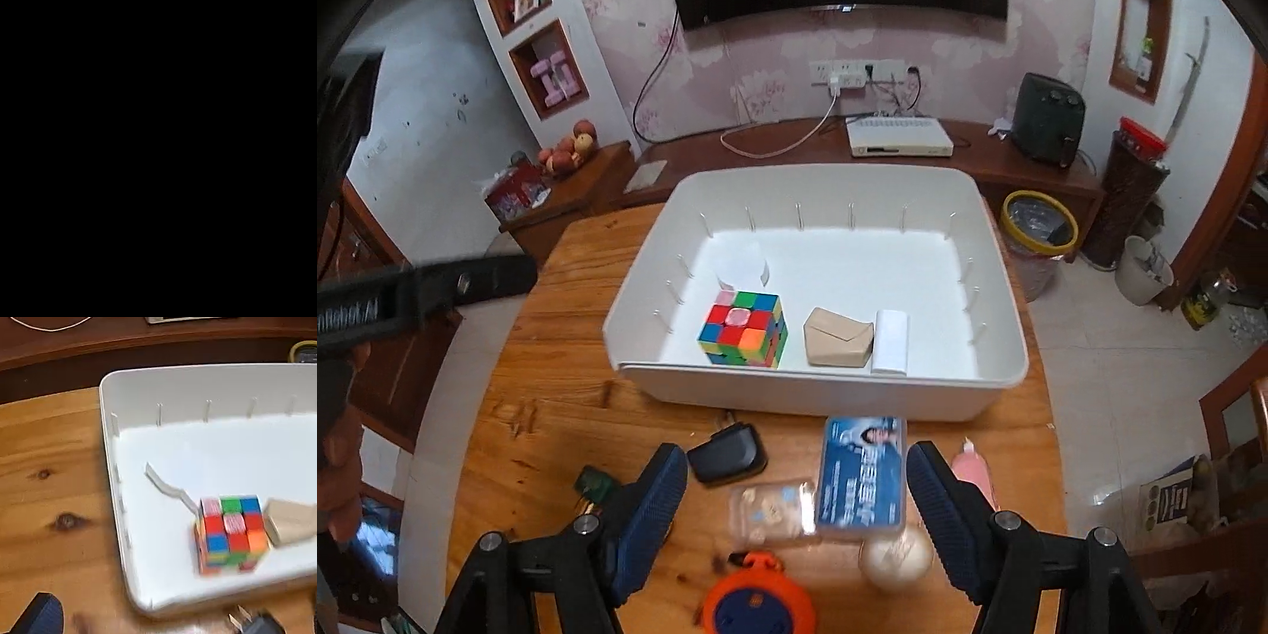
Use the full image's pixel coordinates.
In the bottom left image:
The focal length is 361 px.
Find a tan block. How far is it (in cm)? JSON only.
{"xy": [293, 523], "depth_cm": 34.7}
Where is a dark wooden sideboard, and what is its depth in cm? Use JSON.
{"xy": [126, 338], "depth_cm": 96.6}
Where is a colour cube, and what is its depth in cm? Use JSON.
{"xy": [233, 534], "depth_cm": 30.1}
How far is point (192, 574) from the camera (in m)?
0.335
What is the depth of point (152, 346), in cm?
102.8
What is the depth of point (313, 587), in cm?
34.1
